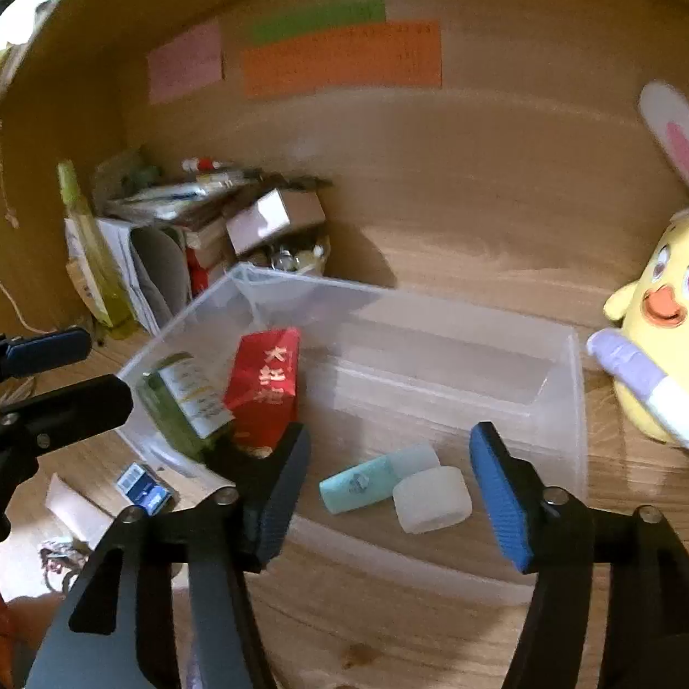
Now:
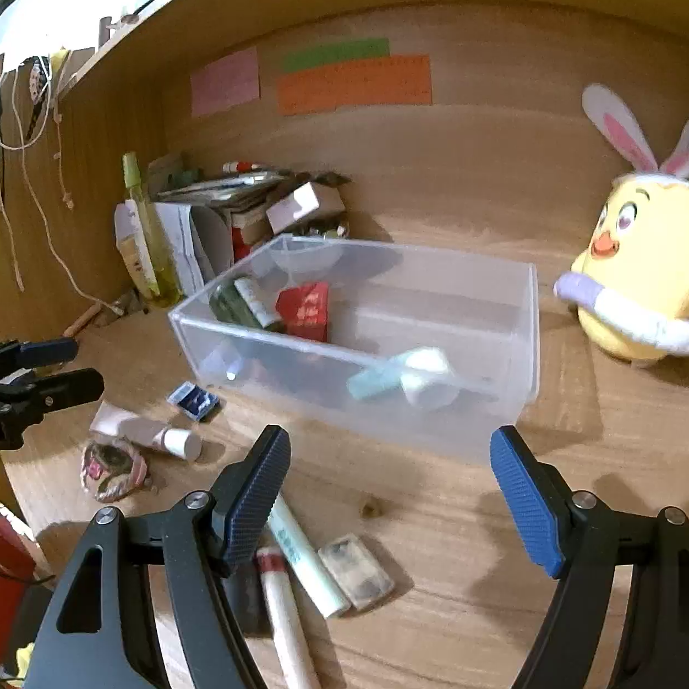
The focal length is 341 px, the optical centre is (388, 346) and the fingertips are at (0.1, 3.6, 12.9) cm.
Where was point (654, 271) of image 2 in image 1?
out of view
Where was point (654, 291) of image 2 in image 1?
out of view
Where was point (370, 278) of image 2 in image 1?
[354, 311]
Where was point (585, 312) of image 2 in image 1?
[627, 390]
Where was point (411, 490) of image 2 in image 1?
[400, 635]
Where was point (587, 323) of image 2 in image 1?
[627, 402]
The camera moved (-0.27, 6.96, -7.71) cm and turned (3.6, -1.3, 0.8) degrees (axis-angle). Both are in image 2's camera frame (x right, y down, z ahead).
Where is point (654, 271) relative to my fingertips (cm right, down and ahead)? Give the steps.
Same point in image 1: out of view, so can't triangulate
Depth by eye ≈ 19.8 cm
Right of the camera ≈ 20.5 cm
Down from the camera ≈ -5.8 cm
Offset = (right, down, depth) - fingertips = (20.5, -5.8, 19.8) - (0.1, 3.6, 12.9) = (20.4, -9.4, 6.9) cm
If I closed now, would that point be between the fingertips? no
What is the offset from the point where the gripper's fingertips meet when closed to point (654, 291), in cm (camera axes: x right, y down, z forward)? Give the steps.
Same point in image 1: out of view, so can't triangulate
Depth by eye ≈ 20.1 cm
Right of the camera ≈ 20.5 cm
Down from the camera ≈ -4.3 cm
Offset = (right, down, depth) - fingertips = (20.5, -4.3, 20.1) - (0.1, 3.6, 12.9) = (20.4, -7.9, 7.2) cm
If I closed now, would that point be between the fingertips? no
